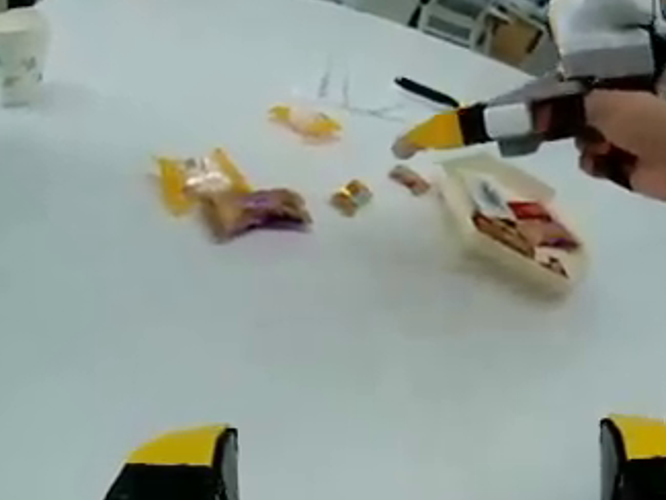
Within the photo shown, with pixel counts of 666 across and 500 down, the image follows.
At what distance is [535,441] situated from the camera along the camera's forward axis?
271 millimetres

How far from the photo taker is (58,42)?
17.71 inches

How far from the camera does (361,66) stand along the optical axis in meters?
0.688

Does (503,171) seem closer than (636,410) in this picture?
No

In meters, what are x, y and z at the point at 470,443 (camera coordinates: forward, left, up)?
(0.259, -0.086, -0.131)

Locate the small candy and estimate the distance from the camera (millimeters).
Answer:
(349, 197), 400 millimeters

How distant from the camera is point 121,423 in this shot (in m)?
0.204

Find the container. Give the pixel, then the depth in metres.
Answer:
(509, 220), 0.456 metres

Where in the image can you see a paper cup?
[15, 56]

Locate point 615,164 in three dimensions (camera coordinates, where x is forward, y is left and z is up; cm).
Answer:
(26.3, -20.3, 6.1)

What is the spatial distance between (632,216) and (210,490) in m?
0.825

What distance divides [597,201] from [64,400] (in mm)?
761

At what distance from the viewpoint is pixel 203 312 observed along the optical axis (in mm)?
273

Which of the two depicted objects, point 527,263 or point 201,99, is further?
point 201,99

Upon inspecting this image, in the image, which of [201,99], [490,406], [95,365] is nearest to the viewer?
[95,365]

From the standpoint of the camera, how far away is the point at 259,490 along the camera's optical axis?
20.3cm

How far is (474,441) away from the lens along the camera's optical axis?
10.25 inches

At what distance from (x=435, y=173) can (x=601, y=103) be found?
0.918 feet

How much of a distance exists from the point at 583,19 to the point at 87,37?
1.929ft

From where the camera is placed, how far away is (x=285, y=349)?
274 millimetres
